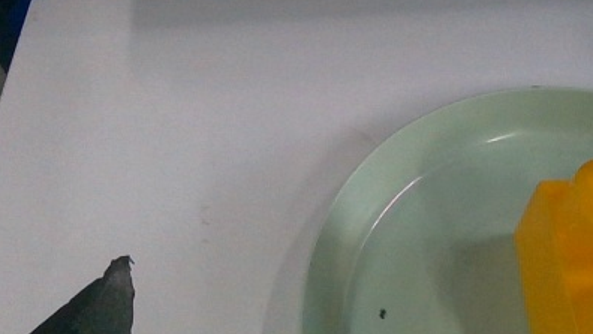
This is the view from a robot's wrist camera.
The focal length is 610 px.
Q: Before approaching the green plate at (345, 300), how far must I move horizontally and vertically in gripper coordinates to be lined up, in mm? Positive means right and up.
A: -1, -73
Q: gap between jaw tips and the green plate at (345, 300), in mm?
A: 106
